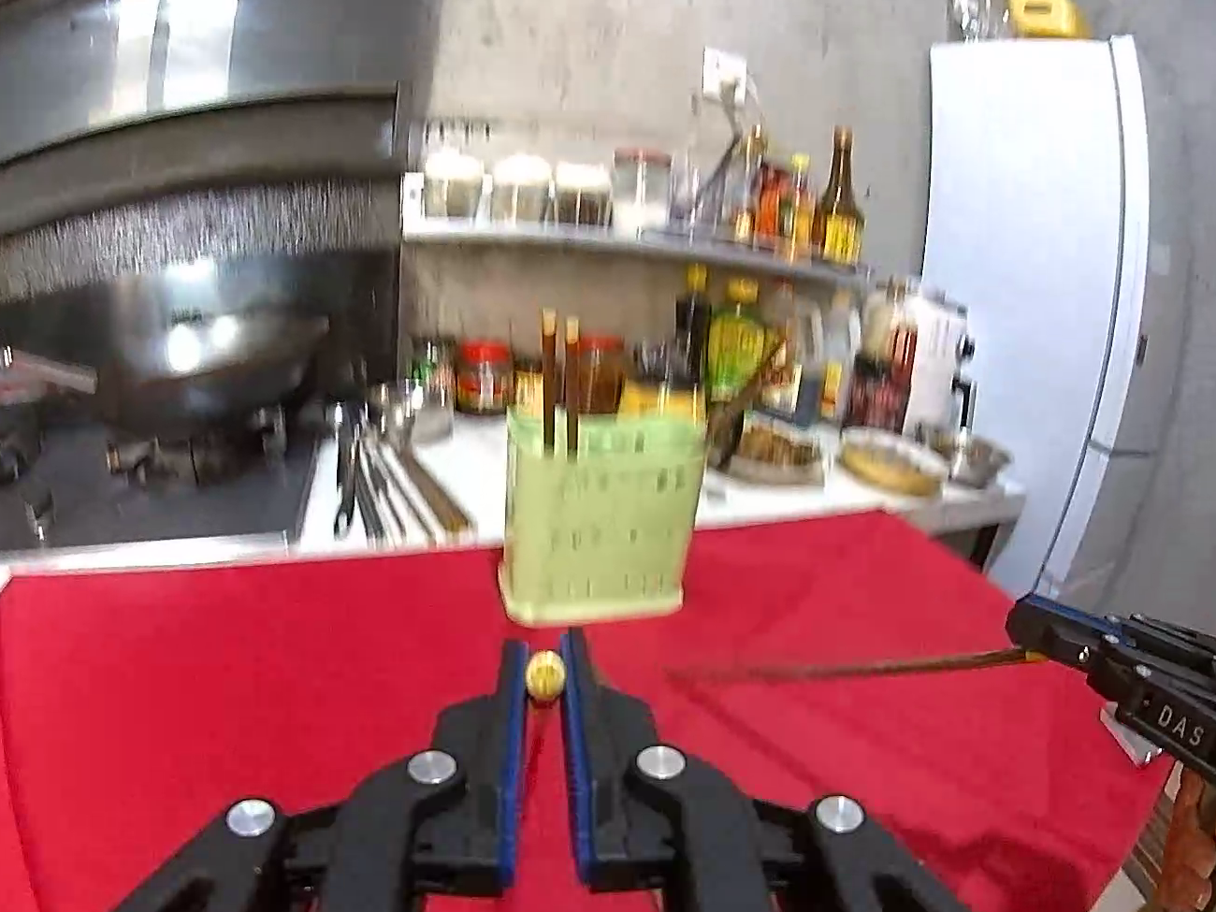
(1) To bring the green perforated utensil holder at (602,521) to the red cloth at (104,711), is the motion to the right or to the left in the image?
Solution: Left
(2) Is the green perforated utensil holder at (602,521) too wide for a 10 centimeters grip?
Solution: Yep
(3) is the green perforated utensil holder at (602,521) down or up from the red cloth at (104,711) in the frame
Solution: Up
